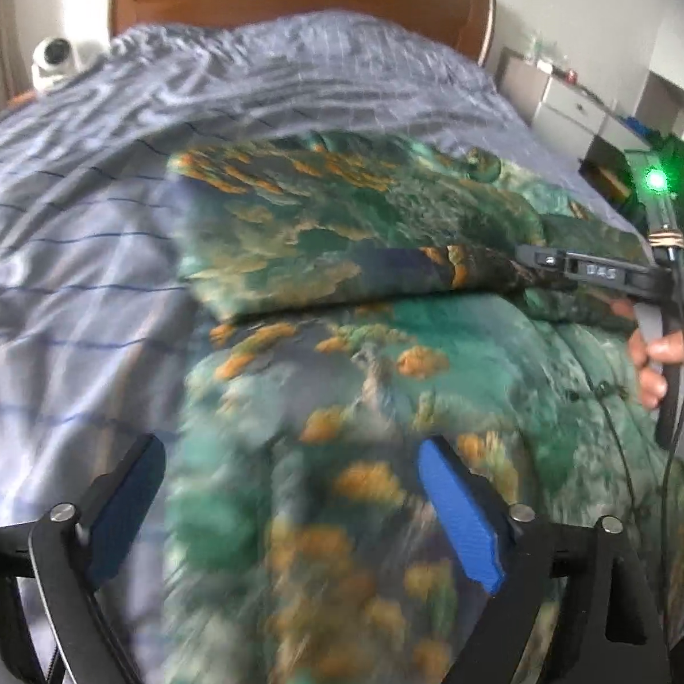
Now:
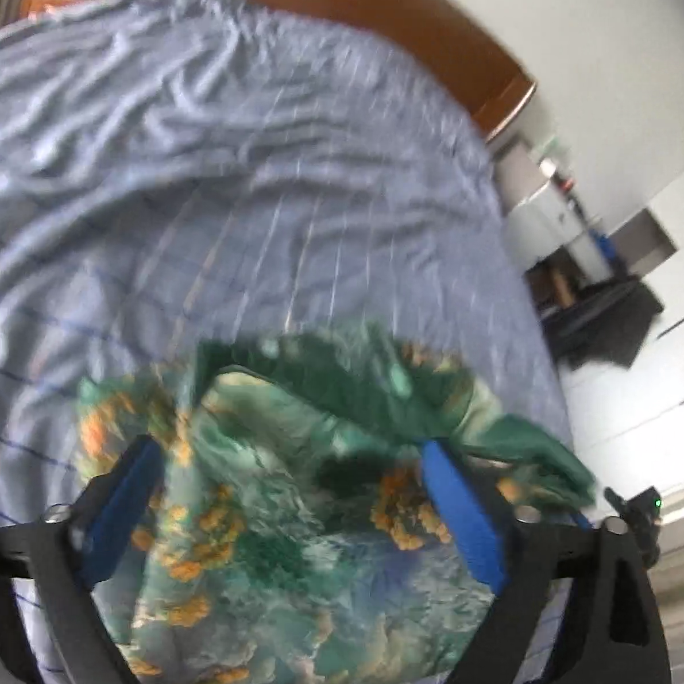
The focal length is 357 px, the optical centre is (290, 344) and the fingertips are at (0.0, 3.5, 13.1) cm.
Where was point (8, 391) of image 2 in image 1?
[28, 305]
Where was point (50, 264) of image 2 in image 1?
[67, 209]
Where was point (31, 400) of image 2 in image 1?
[49, 303]
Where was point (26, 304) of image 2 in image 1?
[47, 236]
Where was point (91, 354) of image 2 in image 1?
[110, 251]
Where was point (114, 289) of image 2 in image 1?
[129, 205]
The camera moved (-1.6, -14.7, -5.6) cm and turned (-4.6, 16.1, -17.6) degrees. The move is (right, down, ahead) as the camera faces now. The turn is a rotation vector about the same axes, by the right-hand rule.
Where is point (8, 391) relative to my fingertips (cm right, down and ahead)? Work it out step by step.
Same point in image 1: (28, 305)
Lens distortion: too large to triangulate
Depth ≈ 20.0 cm
Right of the camera ≈ -20.8 cm
Down from the camera ≈ 3.5 cm
Offset = (right, down, depth) − fingertips = (-20.8, 3.5, 20.0) − (0.0, 3.5, 13.1) = (-20.8, 0.0, 6.9) cm
Between the fingers? no
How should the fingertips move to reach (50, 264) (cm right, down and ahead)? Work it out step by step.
Same point in image 1: (67, 209)
Lens distortion: too large to triangulate
Depth ≈ 25.3 cm
Right of the camera ≈ -20.9 cm
Down from the camera ≈ -7.0 cm
Offset = (right, down, depth) − fingertips = (-20.9, -7.0, 25.3) − (0.0, 3.5, 13.1) = (-20.9, -10.5, 12.2) cm
Between the fingers? no
